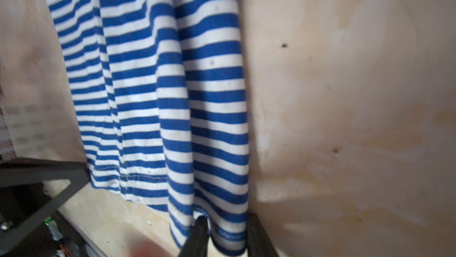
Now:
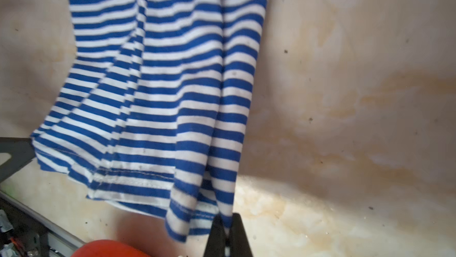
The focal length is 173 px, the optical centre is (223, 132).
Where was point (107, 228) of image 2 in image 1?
[124, 251]
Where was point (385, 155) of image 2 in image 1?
out of view
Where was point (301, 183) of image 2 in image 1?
[325, 246]
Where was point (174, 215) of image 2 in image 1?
moved
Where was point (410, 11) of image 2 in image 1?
out of view
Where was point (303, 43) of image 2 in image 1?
[311, 27]
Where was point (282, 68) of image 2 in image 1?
[281, 72]
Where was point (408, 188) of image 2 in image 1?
out of view
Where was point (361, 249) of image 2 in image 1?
out of view
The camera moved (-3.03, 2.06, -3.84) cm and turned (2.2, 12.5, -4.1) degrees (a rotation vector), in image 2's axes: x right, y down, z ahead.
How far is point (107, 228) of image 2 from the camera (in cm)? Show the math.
Match in image 1: (124, 251)
Lens distortion: small, but non-square pixels can throw off triangulation
Estimated depth ≈ 20.8 cm
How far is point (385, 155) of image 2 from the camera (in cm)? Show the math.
Match in image 1: out of view, so can't triangulate
Estimated depth ≈ 10.5 cm
